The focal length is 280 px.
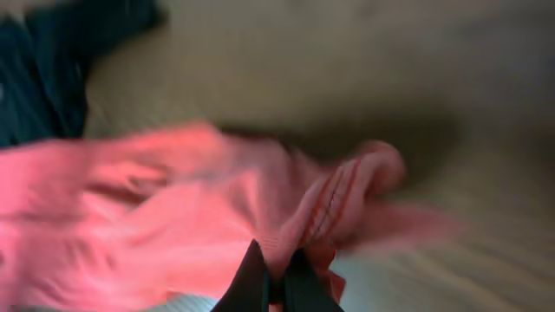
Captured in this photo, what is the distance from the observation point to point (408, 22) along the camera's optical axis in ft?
0.999

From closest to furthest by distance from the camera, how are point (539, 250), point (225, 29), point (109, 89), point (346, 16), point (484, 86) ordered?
point (539, 250) → point (484, 86) → point (346, 16) → point (225, 29) → point (109, 89)

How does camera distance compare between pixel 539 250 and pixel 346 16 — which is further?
pixel 346 16

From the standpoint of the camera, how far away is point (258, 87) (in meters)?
0.349

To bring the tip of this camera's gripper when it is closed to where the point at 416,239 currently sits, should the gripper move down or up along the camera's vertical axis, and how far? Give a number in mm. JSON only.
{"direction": "down", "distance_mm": 45}

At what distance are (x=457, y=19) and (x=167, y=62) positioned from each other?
364mm

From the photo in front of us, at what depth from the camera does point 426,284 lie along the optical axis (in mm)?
252

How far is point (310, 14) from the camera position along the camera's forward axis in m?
0.346

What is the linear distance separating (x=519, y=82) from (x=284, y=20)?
25.9 centimetres

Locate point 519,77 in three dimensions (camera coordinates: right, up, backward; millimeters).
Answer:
(229, 72, -260)

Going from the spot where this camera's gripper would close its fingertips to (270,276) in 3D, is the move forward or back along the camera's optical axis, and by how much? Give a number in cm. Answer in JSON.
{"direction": "back", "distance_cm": 2.8}

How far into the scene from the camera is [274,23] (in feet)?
1.183

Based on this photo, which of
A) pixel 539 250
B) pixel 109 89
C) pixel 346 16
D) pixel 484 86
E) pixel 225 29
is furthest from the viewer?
pixel 109 89

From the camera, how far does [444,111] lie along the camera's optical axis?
0.276m

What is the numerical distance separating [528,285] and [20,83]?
0.717 meters

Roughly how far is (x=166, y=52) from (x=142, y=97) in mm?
75

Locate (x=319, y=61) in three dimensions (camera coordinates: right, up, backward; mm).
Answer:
(52, 110, -330)

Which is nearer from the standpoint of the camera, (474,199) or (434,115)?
(474,199)

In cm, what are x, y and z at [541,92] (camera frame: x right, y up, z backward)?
(24.1, 5.7, -25.3)

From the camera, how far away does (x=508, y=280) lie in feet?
0.768

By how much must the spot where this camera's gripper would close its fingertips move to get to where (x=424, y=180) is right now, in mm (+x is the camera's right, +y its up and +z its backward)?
(144, 10, -175)

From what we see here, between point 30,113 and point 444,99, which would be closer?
point 444,99

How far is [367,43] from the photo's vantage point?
315 mm

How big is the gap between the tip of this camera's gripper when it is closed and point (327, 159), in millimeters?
218

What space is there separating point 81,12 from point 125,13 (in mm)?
95

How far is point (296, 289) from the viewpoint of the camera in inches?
2.37

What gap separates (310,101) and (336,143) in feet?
0.193
